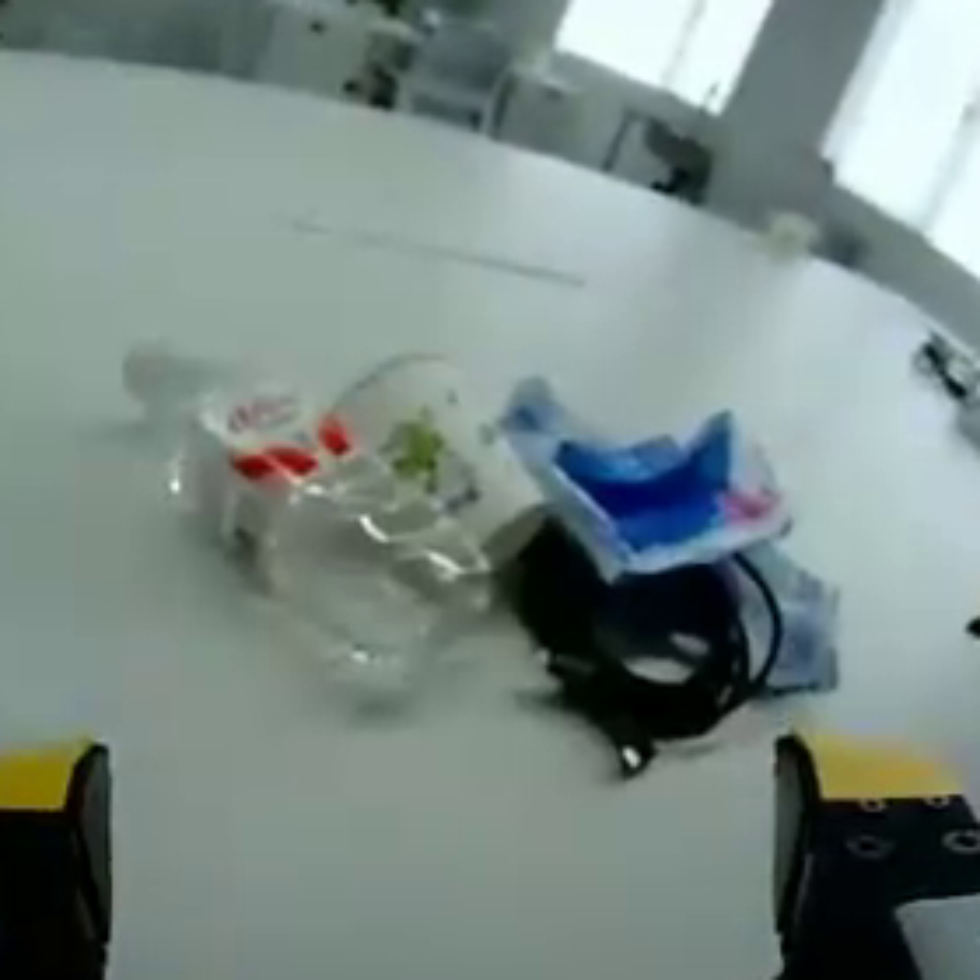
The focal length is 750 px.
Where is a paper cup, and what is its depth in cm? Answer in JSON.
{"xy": [411, 411], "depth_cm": 28.8}
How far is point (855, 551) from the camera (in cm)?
44.7
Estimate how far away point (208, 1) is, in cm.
104.3
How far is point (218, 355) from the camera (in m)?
0.388
